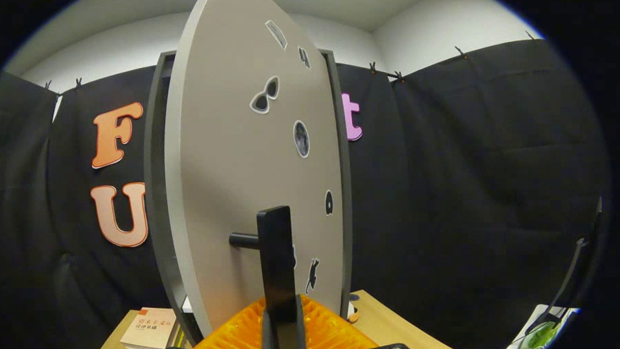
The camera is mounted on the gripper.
- Of the two, pixel (182,319) and pixel (429,295), which one is farther back?
- Pixel (429,295)
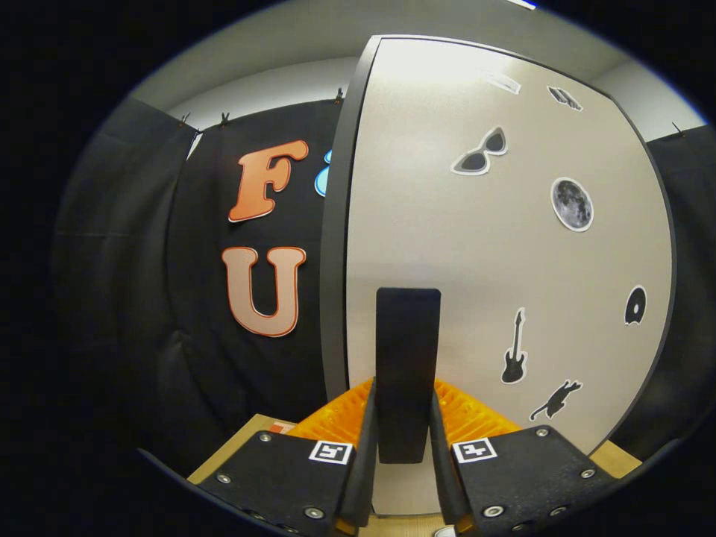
- Of the two, pixel (463,352) and pixel (248,266), which one is farther back?
- Pixel (248,266)
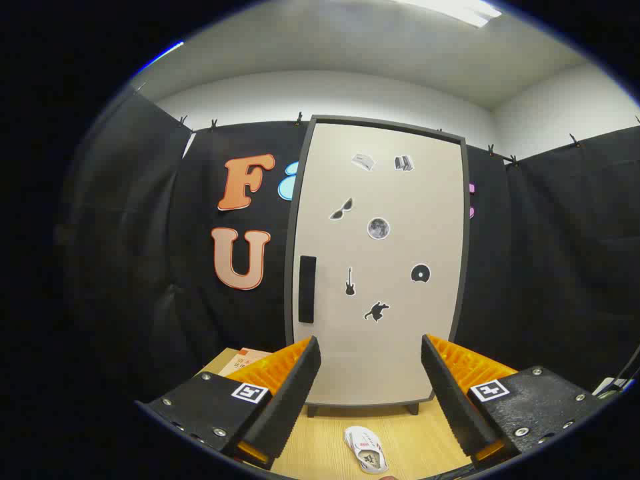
- Of the two, pixel (440,291) and pixel (475,198), which one is farther back?
- Pixel (475,198)
